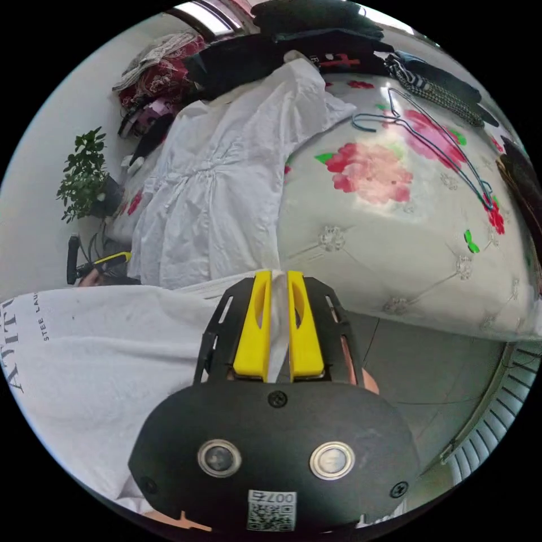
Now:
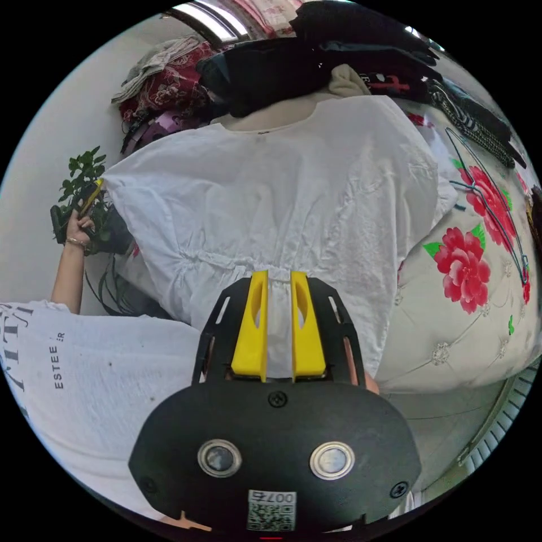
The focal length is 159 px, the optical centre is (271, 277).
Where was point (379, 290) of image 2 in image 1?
[262, 186]
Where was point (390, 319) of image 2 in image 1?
[270, 205]
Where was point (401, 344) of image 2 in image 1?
[279, 224]
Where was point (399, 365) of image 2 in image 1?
[279, 246]
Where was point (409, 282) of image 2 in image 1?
[292, 178]
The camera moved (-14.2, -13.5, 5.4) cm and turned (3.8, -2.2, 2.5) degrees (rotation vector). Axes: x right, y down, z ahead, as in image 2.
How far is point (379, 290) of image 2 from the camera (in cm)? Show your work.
Same point in image 1: (262, 186)
Lens distortion: too large to triangulate
Depth ≈ 17.0 cm
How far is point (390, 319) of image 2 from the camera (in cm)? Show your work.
Same point in image 1: (270, 205)
Lens distortion: too large to triangulate
Depth ≈ 15.7 cm
